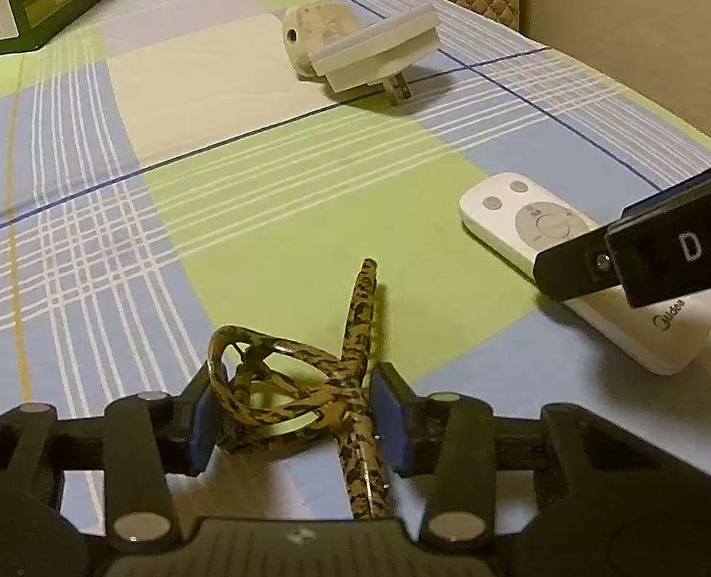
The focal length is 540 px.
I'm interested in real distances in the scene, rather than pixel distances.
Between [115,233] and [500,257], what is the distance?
17.1cm

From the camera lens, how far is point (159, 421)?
0.10m

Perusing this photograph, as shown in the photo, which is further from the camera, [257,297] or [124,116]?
[124,116]

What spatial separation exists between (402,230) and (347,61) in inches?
4.31

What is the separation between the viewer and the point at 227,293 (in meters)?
0.21

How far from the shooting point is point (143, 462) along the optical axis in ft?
0.25

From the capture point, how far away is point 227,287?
0.21 meters

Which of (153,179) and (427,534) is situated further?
(153,179)

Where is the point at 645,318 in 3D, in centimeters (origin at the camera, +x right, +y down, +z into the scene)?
(10.3, 1.2, 17.1)

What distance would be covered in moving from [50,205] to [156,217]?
0.07 metres

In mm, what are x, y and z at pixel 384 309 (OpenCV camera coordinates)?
(11, 8, 201)

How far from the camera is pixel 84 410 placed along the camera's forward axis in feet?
0.55

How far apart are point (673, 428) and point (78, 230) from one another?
26.5 cm

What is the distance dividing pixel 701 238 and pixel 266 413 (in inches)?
4.64

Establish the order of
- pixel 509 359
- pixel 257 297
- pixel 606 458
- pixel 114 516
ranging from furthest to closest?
pixel 257 297 → pixel 509 359 → pixel 606 458 → pixel 114 516

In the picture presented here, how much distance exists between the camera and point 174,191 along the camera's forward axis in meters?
0.25

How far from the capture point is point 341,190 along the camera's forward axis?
0.816ft

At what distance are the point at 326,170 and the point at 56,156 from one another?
0.16 metres

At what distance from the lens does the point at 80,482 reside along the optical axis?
14.6cm

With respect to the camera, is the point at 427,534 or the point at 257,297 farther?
the point at 257,297

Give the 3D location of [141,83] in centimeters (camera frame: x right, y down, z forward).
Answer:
(-14.6, -14.1, 33.1)

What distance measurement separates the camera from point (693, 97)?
0.69 m

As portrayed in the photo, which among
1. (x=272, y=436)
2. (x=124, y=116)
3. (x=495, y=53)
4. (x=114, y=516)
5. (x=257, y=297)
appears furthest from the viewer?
(x=495, y=53)
